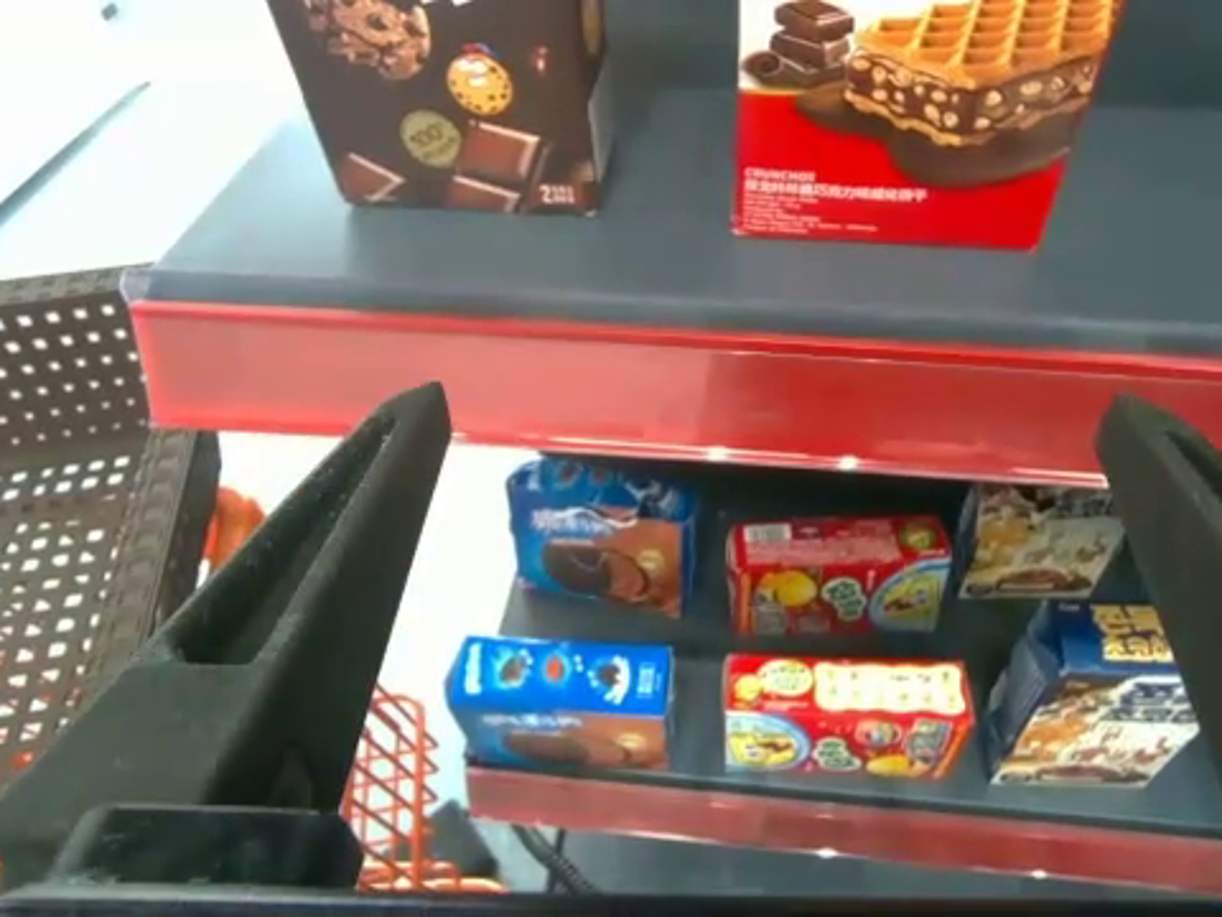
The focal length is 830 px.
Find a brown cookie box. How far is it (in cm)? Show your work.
Position in the image: (441, 103)
Endpoints: (309, 106), (589, 106)
Size in the image = 589 - 309 = 280 px
Actual size ≈ 8.7 cm
Depth = focal length × actual size / size in the image = 830 × 8.7 / 280 = 25.8 cm
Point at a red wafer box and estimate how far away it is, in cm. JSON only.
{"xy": [925, 115], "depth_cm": 22.3}
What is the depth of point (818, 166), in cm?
23.8
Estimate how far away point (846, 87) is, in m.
0.220
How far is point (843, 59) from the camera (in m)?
0.214
